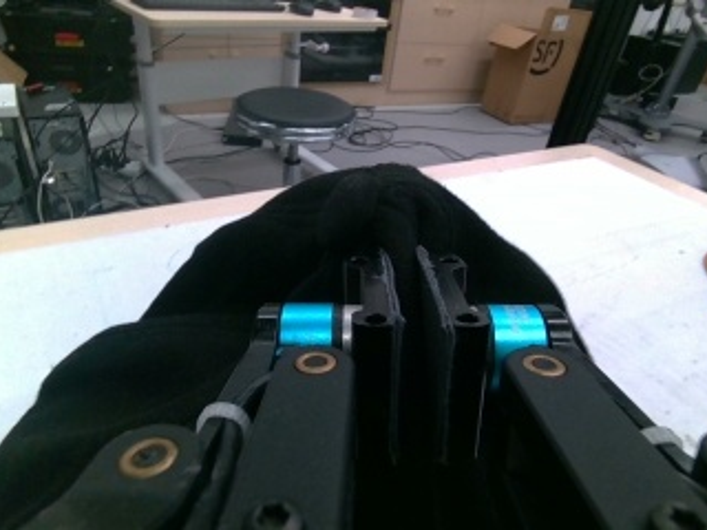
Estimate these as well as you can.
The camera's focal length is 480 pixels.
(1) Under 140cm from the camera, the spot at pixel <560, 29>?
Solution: no
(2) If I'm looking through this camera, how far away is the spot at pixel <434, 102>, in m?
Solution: around 3.118m
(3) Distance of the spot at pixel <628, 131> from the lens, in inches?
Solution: around 125.6in
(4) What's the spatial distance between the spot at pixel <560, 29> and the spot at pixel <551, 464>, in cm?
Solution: around 325.2cm
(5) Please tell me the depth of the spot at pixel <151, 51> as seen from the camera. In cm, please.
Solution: around 155.4cm
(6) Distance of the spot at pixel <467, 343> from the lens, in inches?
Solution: around 3.1in
